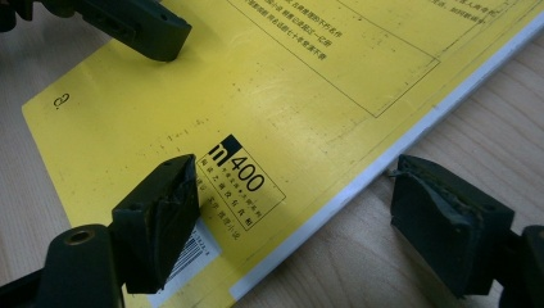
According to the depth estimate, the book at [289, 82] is 0.110 meters from the camera.
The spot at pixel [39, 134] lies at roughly 0.134 meters from the camera.
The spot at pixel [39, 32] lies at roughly 0.204 meters from the camera.
